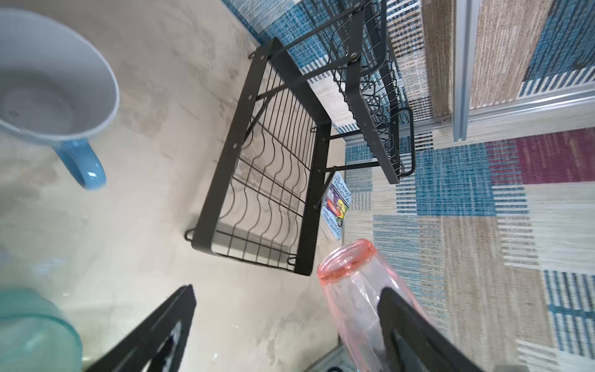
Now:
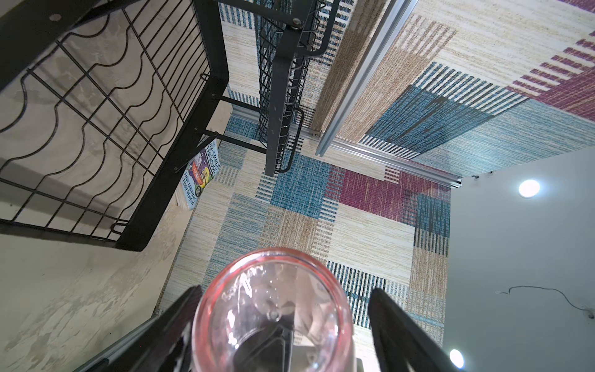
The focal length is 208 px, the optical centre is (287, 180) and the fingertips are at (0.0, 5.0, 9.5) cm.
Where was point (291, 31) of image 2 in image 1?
[352, 64]
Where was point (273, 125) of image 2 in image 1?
[371, 138]
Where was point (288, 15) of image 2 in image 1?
[345, 56]
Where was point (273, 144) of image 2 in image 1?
[381, 153]
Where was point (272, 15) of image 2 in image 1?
[336, 64]
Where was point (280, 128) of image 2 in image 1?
[379, 137]
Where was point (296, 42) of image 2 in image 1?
[359, 68]
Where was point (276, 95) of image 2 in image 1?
[361, 115]
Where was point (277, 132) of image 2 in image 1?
[378, 141]
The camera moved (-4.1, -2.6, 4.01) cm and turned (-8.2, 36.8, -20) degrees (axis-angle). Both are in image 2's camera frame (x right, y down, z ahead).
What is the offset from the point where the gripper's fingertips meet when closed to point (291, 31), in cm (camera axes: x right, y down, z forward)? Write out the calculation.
In image 1: (352, 64)
Lens distortion: small, but non-square pixels can throw off triangulation
Estimated depth: about 21.1 cm
Right of the camera: about 0.4 cm
Down from the camera: about -14.2 cm
From the fingertips = (right, down, depth) - fingertips = (0.4, -14.2, 21.1) - (0.0, 5.0, 9.5) = (0.4, -19.2, 11.6) cm
If I closed now, would that point be between the fingertips? no
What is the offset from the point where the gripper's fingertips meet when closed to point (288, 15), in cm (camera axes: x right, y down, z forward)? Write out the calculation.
In image 1: (345, 56)
Lens distortion: small, but non-square pixels can throw off triangulation
Estimated depth: about 21.2 cm
Right of the camera: about 0.1 cm
Down from the camera: about -15.8 cm
From the fingertips = (right, down, depth) - fingertips = (0.1, -15.8, 21.2) - (0.0, 5.0, 9.5) = (0.1, -20.8, 11.7) cm
If I closed now, would that point be between the fingertips? no
